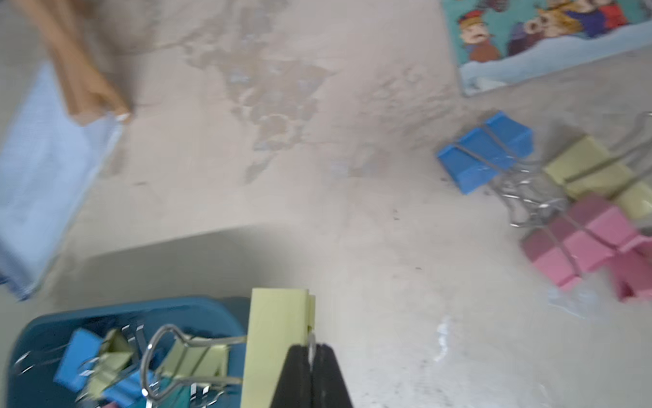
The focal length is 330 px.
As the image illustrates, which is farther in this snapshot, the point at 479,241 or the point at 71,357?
the point at 71,357

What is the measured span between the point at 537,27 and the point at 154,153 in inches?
13.68

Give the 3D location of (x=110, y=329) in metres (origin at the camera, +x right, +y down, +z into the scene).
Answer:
(-0.209, 0.113, 0.313)

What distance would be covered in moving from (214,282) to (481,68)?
270 millimetres

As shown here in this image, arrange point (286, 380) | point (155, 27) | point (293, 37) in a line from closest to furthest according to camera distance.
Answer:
point (286, 380), point (293, 37), point (155, 27)

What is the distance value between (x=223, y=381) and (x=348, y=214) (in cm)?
16.3

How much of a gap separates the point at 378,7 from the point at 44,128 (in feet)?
1.345

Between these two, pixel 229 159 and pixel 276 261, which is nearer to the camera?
pixel 276 261

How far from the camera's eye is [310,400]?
7.7cm

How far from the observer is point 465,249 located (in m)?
0.236

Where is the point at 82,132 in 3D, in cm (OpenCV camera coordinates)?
(-28.2, -7.7, 35.9)

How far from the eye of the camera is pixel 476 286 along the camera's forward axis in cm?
23.2

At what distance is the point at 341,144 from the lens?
10.56 inches

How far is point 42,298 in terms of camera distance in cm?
36.0

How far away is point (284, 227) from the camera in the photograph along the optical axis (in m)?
0.278

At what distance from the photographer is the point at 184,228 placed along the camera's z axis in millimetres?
310

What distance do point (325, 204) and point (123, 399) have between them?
0.242 m

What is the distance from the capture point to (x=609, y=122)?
216mm

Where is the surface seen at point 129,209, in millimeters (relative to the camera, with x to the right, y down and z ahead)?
(-207, 5, 333)

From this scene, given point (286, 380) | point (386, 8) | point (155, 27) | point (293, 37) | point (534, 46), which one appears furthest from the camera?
point (155, 27)

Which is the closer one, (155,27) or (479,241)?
(479,241)

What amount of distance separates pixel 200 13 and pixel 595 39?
0.339 meters

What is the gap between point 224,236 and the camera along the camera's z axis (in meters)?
0.295
